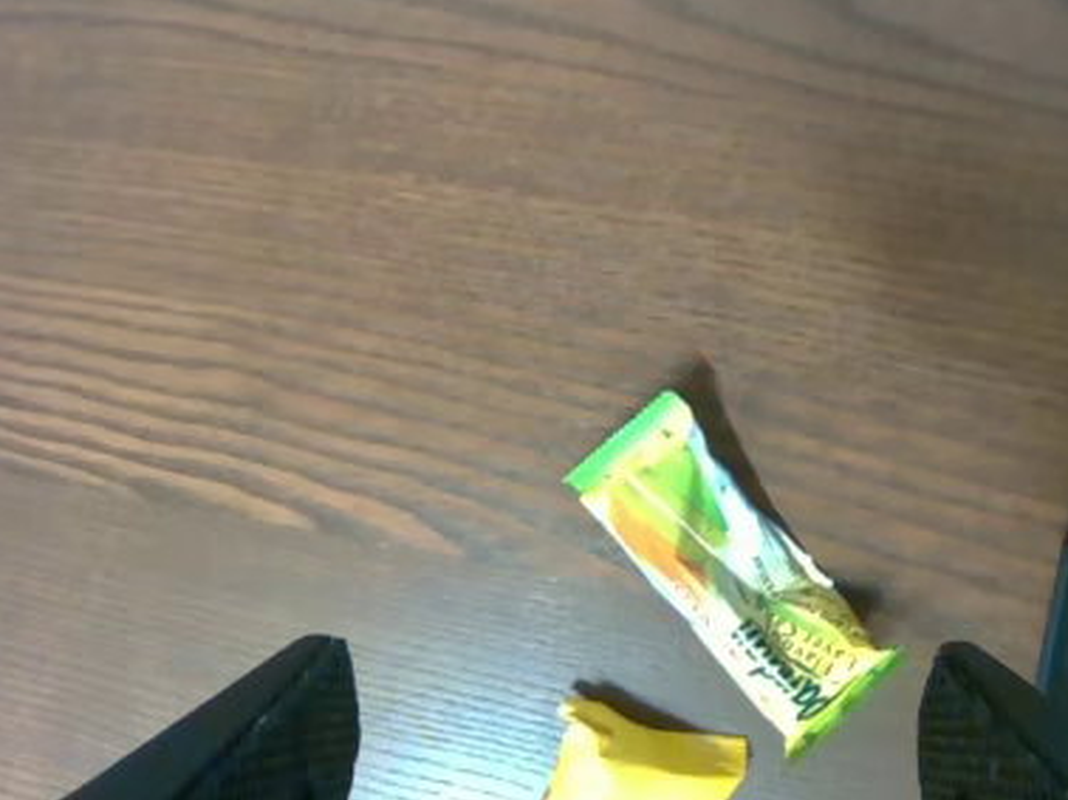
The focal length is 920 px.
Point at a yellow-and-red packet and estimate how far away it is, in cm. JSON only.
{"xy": [721, 561], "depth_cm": 30.7}
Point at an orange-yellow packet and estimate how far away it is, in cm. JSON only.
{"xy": [645, 781], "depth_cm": 29.3}
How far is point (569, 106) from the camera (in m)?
0.37
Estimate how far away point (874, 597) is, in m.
0.32
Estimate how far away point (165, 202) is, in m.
0.38
